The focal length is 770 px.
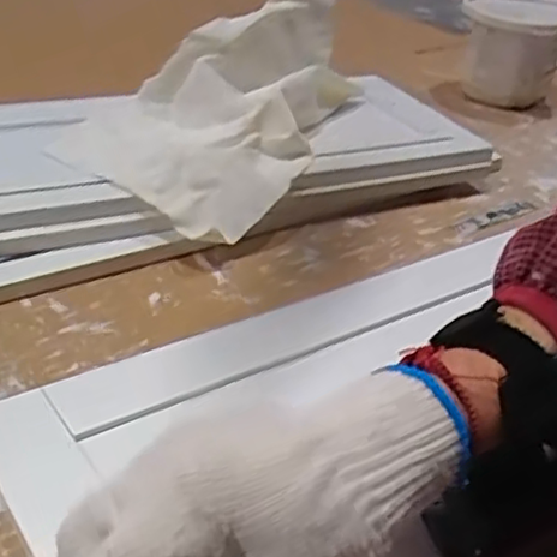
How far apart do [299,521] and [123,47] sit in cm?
117.8

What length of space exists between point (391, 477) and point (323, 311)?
8.69 inches

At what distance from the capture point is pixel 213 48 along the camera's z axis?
611 millimetres

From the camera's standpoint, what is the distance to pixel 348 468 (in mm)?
236

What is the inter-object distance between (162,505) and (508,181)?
0.531 m

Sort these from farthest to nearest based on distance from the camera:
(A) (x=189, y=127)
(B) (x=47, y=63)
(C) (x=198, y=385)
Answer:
(B) (x=47, y=63)
(A) (x=189, y=127)
(C) (x=198, y=385)

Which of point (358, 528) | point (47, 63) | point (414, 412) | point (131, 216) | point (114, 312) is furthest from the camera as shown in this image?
point (47, 63)

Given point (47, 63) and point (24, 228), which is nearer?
point (24, 228)

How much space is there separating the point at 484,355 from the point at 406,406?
39mm

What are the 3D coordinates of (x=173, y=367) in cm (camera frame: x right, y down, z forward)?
(-5.4, 4.6, 39.8)

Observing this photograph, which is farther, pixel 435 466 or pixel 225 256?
pixel 225 256

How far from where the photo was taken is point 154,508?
219 millimetres

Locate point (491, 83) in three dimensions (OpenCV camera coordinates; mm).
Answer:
(216, -198, 799)

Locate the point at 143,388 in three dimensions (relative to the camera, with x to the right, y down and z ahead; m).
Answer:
(-0.068, 0.055, 0.384)

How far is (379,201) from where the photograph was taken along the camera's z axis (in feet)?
1.983

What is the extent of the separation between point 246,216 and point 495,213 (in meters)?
0.216

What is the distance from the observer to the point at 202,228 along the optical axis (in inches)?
19.68

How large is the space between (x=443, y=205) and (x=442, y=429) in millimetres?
393

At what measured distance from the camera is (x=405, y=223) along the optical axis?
0.590 meters

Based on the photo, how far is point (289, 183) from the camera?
0.539 metres

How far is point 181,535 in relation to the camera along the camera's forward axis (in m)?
0.213

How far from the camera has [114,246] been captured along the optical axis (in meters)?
0.495

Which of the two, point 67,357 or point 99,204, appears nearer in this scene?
point 67,357
